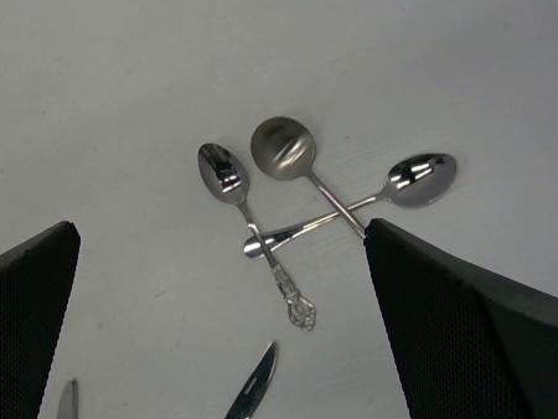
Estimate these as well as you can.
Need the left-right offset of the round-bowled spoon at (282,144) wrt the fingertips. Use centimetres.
4.3cm right
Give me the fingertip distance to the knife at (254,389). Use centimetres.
approximately 27.0cm
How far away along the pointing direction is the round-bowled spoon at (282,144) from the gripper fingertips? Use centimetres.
approximately 16.6cm
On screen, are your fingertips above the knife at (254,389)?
yes
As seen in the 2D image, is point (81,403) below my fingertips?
yes
